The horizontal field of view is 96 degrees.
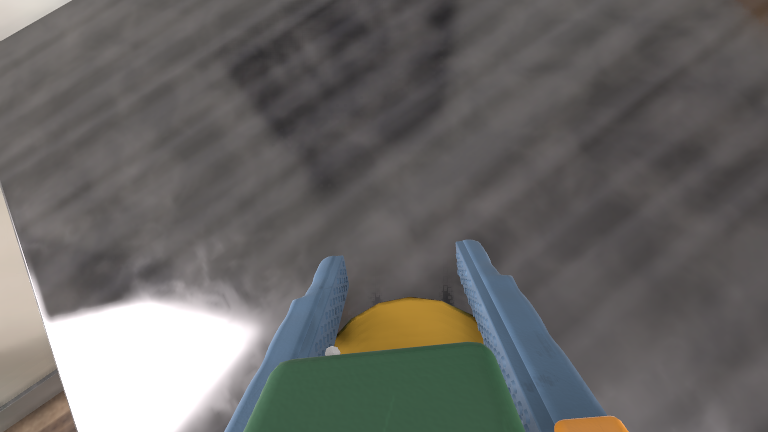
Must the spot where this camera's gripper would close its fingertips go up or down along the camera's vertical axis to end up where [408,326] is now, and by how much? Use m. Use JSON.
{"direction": "down", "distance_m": 0.020}

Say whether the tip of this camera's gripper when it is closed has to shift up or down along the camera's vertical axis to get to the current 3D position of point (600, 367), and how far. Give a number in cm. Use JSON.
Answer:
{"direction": "down", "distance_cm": 7.0}

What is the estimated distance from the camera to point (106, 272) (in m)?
0.266

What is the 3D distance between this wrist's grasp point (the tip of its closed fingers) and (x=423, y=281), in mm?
77

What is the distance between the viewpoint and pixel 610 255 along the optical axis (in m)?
0.231

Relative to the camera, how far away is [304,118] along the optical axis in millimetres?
290

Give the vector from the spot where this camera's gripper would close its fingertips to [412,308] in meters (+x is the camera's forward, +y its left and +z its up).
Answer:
(-0.030, -0.003, -0.014)

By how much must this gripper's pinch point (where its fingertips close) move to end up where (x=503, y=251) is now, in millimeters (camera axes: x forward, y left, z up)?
(72, -74, -1)

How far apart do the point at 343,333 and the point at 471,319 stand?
0.165 feet

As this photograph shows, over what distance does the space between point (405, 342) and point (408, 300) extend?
0.016 metres

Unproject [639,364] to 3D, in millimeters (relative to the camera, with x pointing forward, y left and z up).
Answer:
(210, -155, -90)

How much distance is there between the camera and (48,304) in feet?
0.862

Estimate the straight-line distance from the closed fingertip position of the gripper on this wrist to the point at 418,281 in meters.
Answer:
0.077

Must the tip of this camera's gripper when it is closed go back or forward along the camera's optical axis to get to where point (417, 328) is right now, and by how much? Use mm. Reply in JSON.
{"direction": "back", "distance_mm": 32}

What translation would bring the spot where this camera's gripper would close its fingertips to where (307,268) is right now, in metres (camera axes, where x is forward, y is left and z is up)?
(0.083, 0.063, -0.015)

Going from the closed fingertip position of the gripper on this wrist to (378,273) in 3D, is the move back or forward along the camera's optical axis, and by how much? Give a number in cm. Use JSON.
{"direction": "forward", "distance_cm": 7.7}

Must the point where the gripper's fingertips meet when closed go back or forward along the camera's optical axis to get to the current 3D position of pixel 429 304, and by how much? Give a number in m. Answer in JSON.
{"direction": "back", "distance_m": 0.030}

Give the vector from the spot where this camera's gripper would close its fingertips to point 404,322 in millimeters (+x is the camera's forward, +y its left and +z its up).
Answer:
(-31, 0, -19)

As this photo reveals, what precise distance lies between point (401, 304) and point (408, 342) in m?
0.014

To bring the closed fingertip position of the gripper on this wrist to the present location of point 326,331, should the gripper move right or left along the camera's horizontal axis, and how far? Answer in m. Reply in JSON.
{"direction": "left", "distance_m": 0.028}
